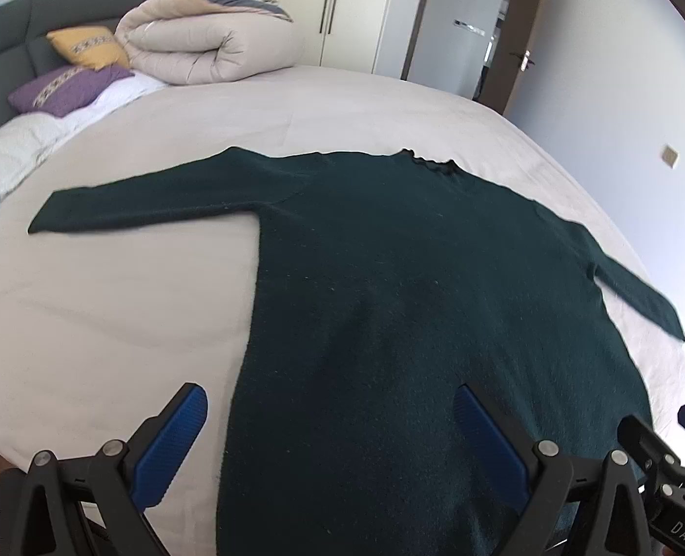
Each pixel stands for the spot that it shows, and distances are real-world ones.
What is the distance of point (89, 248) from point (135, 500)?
335 millimetres

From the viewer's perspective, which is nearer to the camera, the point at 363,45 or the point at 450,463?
the point at 450,463

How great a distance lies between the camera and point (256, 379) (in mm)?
189

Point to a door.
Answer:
(520,57)

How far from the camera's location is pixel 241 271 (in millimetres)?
267

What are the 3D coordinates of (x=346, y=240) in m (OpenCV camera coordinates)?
(0.005, -0.037, 0.301)

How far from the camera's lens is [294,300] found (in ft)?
0.788

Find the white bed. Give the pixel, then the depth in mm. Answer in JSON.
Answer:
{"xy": [133, 300], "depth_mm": 227}

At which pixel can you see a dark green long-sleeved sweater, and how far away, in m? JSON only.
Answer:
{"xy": [406, 309], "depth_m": 0.250}

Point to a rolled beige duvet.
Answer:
(201, 42)

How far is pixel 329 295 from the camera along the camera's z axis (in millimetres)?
249

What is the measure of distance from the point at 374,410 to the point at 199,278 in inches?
7.49

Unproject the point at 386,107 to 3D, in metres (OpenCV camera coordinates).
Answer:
(0.133, -0.507, 0.783)

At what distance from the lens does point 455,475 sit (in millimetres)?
162

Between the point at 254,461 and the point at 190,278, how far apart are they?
0.177 meters

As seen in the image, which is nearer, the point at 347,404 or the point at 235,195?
the point at 347,404

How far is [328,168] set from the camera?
15.90 inches

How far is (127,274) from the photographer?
245 mm

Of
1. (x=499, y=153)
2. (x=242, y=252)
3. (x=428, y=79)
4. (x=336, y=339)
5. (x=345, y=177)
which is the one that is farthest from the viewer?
(x=428, y=79)

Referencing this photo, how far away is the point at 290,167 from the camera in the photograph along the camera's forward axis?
0.399 meters
